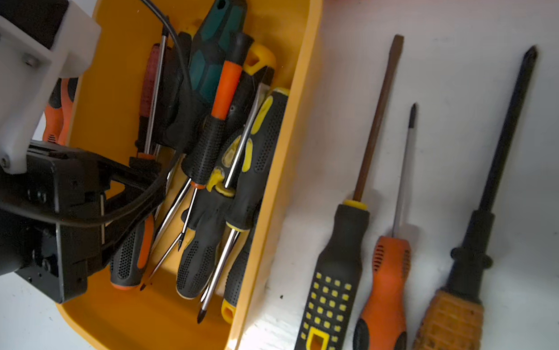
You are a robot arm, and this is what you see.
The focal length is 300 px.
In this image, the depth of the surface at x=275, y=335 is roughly 20.2 cm.
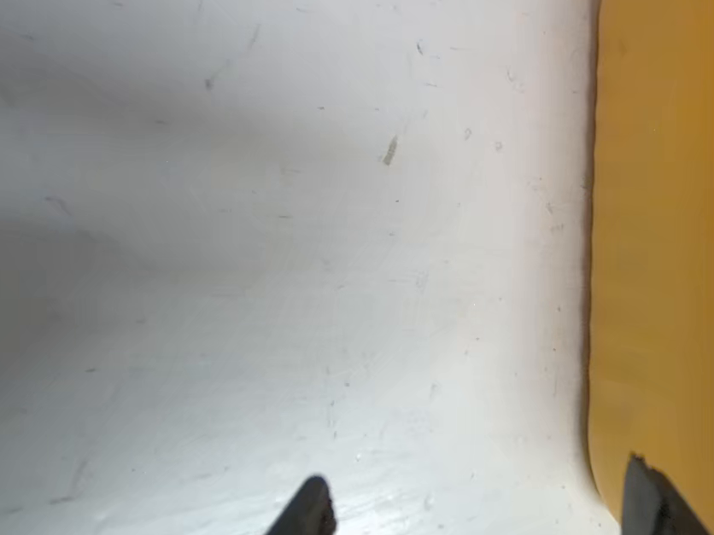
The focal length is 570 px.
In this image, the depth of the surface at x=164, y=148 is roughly 13.6 cm.
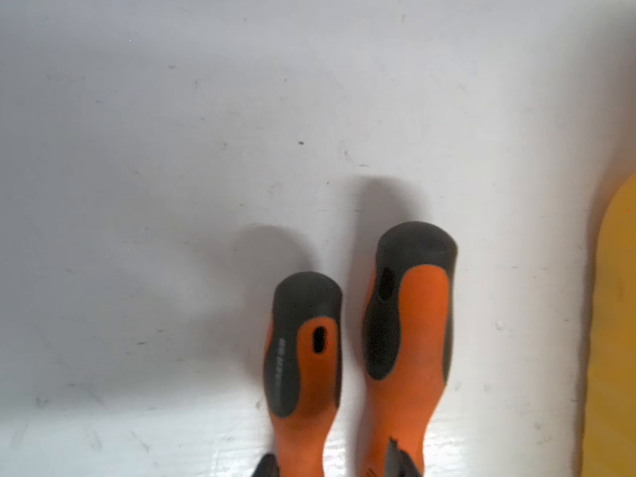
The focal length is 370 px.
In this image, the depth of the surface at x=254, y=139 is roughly 12.6 cm.
